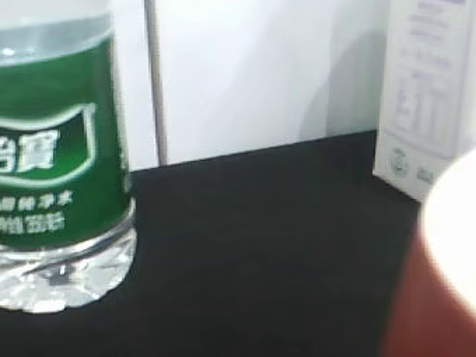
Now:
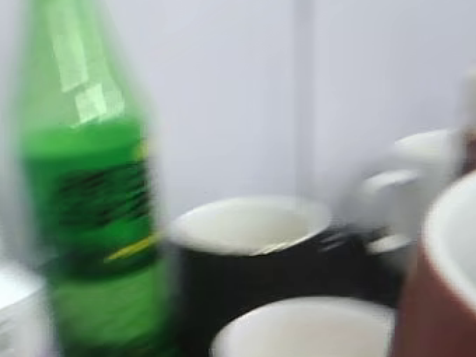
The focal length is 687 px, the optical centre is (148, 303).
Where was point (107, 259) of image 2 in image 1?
out of view
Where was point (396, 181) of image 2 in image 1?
out of view
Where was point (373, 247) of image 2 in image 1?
out of view
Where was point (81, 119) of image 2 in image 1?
out of view
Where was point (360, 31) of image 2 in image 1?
out of view
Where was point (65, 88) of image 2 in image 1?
out of view
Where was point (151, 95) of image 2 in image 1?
out of view
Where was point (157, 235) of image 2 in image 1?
out of view
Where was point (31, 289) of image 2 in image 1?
out of view
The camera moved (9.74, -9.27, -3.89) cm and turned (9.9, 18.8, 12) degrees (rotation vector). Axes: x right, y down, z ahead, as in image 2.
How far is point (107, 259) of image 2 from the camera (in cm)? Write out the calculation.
In image 1: out of view, so can't triangulate
Depth by eye ≈ 29.9 cm
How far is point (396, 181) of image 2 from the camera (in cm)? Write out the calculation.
In image 1: out of view, so can't triangulate
Depth by eye ≈ 45.8 cm
